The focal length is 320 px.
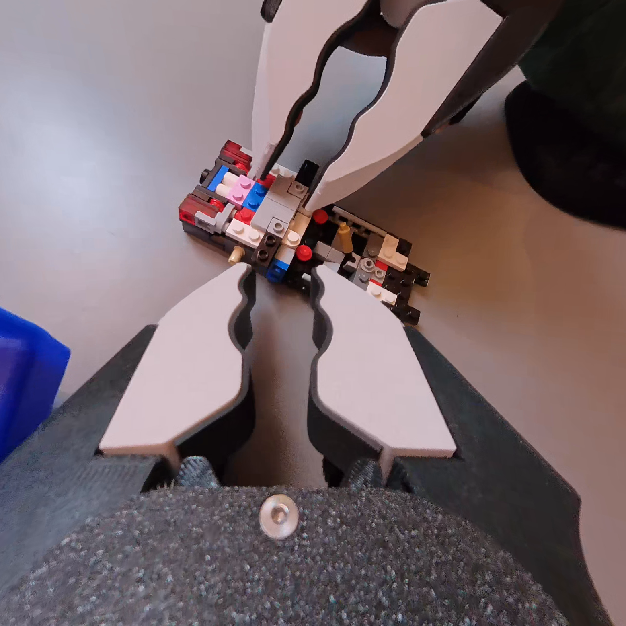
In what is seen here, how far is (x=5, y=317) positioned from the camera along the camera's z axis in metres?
0.070

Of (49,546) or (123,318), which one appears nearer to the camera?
(49,546)

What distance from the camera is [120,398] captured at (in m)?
0.069

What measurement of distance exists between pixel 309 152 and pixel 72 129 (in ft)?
0.421

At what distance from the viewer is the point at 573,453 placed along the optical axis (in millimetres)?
191

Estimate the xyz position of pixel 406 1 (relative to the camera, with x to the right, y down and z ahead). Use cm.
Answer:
(3.7, -12.5, 12.5)

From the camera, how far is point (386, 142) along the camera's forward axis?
12.9cm

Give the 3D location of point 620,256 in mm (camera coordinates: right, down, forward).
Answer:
(221, -43, 255)

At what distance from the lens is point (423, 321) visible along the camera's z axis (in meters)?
0.184

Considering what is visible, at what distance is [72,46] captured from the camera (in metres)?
0.161

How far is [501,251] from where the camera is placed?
0.219 metres

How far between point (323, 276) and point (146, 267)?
86 millimetres

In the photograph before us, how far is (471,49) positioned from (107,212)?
164 millimetres

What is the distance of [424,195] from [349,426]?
7.36 inches

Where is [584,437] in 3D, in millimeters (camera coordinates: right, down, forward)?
(147, 66, 196)

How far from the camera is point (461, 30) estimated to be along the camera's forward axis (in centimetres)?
11.1

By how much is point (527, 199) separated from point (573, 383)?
0.419 feet

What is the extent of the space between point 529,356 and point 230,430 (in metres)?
0.192

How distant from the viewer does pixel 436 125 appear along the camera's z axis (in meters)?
0.126
